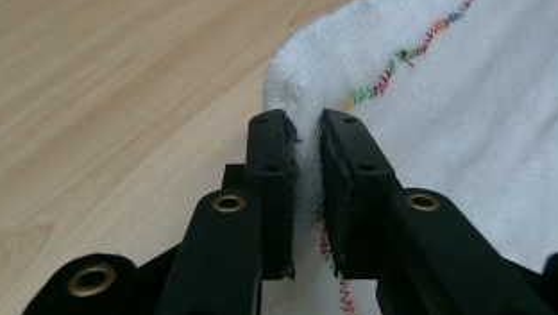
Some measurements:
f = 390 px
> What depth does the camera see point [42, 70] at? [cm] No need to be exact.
22
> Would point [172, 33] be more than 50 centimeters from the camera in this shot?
no
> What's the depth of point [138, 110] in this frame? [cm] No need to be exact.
21
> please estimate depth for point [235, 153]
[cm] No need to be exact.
20
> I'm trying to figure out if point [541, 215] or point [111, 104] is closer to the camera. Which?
point [541, 215]
